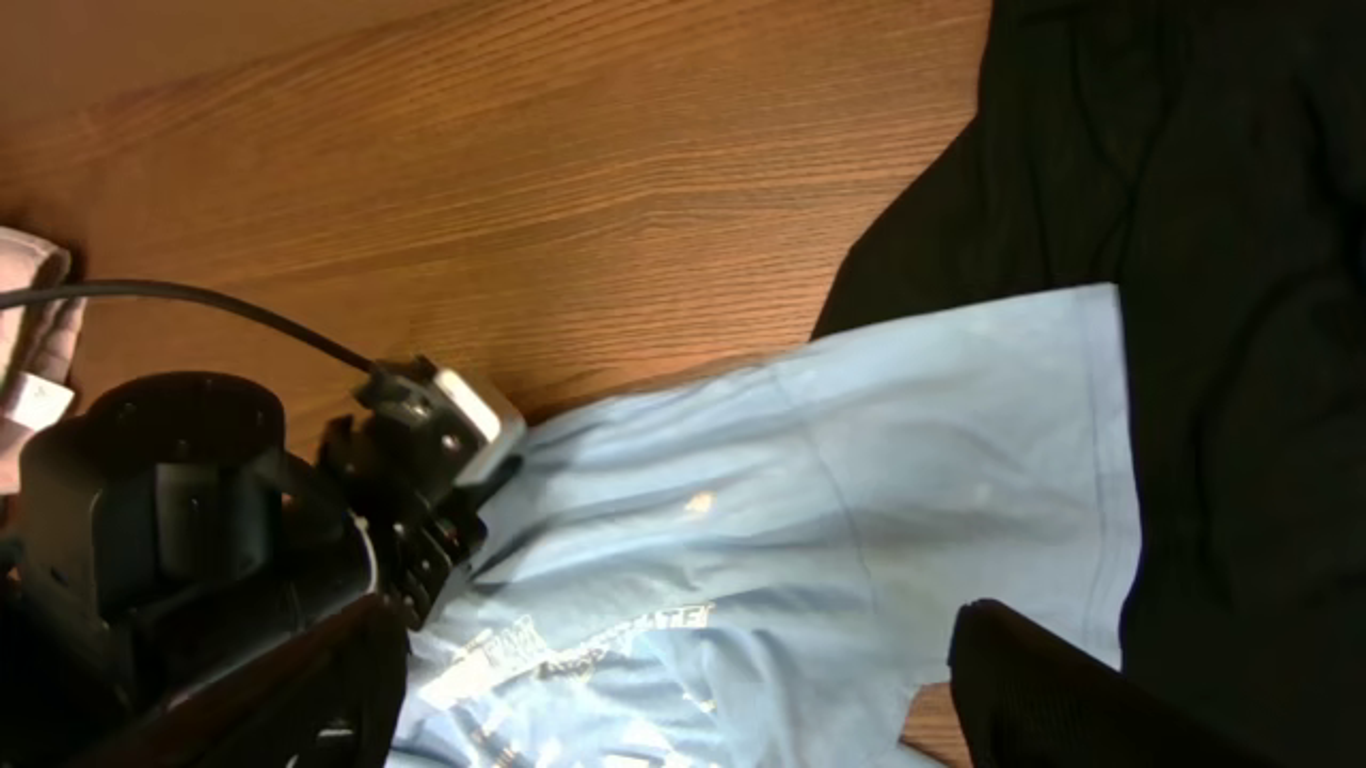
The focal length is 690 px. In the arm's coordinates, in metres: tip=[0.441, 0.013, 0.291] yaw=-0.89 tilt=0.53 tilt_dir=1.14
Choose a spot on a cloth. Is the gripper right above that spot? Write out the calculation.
Cloth: pixel (756, 521)
Where the gripper would land: (816, 468)
Offset right in the image ≈ -0.034 m
Offset up in the image ≈ -0.031 m
Image right, in the arm's axes = (cos(yaw), sin(yaw)) = (cos(-0.89), sin(-0.89)) = (0.629, -0.777)
Image up, in the arm's axes = (-sin(yaw), cos(yaw)) = (0.777, 0.629)
Move = offset right × image right + offset up × image up = -0.034 × (0.629, -0.777) + (-0.031) × (0.777, 0.629) = (-0.045, 0.007) m
Goal = tip + move = (0.441, 0.013) + (-0.045, 0.007) = (0.396, 0.020) m
Distance to move = √((-0.045)² + 0.007²) = 0.046 m
Lined up (within 0.02 m)? 0.046 ≥ 0.02, so no
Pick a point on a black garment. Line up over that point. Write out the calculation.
Black garment: pixel (1149, 169)
Where the gripper would land: (816, 468)
Offset right in the image ≈ 0.164 m
Offset up in the image ≈ 0.155 m
Image right, in the arm's axes = (cos(yaw), sin(yaw)) = (cos(-0.89), sin(-0.89)) = (0.629, -0.777)
Image up, in the arm's axes = (-sin(yaw), cos(yaw)) = (0.777, 0.629)
Move = offset right × image right + offset up × image up = 0.164 × (0.629, -0.777) + 0.155 × (0.777, 0.629) = (0.224, -0.030) m
Goal = tip + move = (0.441, 0.013) + (0.224, -0.030) = (0.665, -0.017) m
Distance to move = √(0.224² + (-0.030)²) = 0.226 m
Lined up to begin with (within 0.02 m)? 0.226 ≥ 0.02, so no
